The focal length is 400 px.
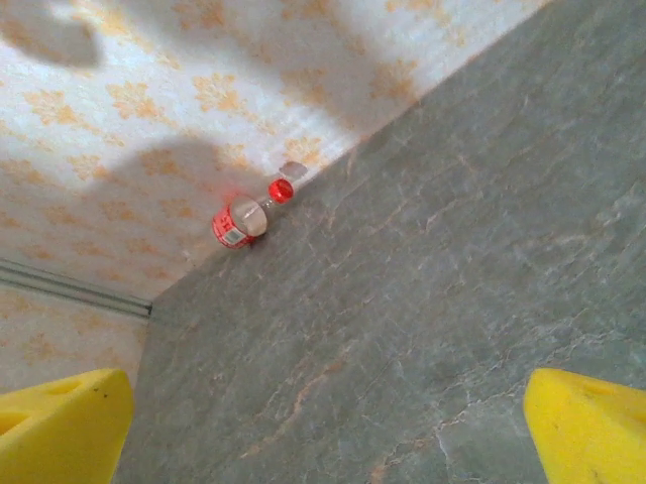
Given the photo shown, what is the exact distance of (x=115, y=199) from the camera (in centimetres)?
56.9

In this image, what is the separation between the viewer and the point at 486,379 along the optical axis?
0.265 m

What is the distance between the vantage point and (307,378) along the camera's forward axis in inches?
15.37

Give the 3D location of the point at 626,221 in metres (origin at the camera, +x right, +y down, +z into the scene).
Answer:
(0.183, -0.011, 0.239)

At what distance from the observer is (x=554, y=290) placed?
25.4 cm

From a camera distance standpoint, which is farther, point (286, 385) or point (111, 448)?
point (286, 385)

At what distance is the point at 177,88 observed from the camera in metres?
0.418

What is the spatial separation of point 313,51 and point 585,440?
1.274 ft

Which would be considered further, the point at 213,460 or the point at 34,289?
the point at 34,289

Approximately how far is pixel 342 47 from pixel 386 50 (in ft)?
0.141

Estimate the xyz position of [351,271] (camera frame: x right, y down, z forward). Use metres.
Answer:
(0.025, 0.034, 0.402)

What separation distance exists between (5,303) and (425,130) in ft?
2.524

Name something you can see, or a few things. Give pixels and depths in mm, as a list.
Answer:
- red-labelled bottle (240, 222): 532 mm

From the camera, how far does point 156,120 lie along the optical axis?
1.484 ft

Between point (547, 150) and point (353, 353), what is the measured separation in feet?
0.759

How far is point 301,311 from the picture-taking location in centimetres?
43.7

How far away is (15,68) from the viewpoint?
39.5cm

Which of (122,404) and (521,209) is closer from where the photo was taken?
(122,404)
